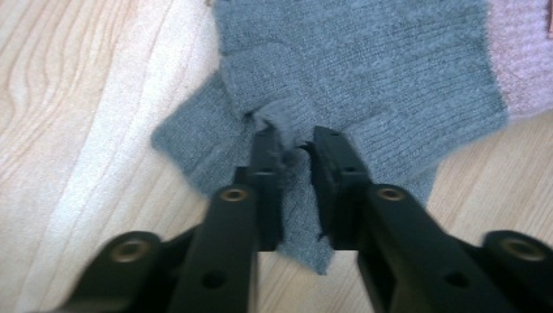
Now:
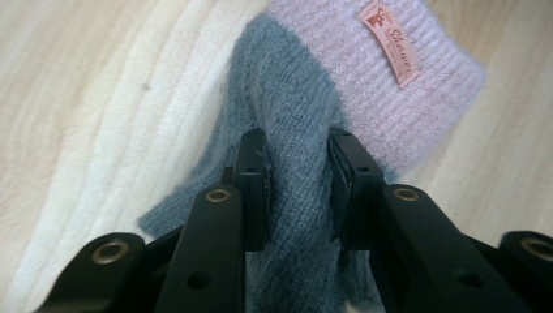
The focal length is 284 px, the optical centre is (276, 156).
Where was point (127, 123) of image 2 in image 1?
[186, 41]
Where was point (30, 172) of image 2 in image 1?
[76, 89]
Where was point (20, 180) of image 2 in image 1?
[64, 96]
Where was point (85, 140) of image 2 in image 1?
[139, 56]
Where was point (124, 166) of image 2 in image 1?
[183, 88]
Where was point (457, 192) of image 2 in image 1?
[528, 138]
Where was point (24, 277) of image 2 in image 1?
[71, 202]
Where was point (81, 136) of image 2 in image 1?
[134, 52]
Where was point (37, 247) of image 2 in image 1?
[84, 171]
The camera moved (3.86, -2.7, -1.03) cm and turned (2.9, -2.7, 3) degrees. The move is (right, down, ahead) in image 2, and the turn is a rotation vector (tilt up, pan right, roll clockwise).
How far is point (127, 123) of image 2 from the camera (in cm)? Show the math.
In image 1: (186, 41)
Lens distortion: small
With the camera's turn undone = (186, 41) rotated by (-2.9, 2.7, -3) degrees = (197, 63)
Disparity in x = 197 - 127 = 70 px
Pixels from centre = 197 - 276 = -79 px
Depth = (focal length · move right - pixels from centre · move ahead) / disparity = (284 · 3.86 - (-79) · (-1.03)) / 70 = (1096.24 - 81.37) / 70 = 1014.87 / 70 = 14.5 cm
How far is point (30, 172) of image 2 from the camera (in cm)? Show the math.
In image 1: (76, 89)
Lens distortion: small
With the camera's turn undone = (76, 89) rotated by (-2.9, 2.7, -3) degrees = (94, 116)
Disparity in x = 94 - 30 = 64 px
Pixels from centre = 94 - 276 = -182 px
Depth = (focal length · move right - pixels from centre · move ahead) / disparity = (284 · 3.86 - (-182) · (-1.03)) / 64 = (1096.24 - 187.46) / 64 = 908.78 / 64 = 14.2 cm
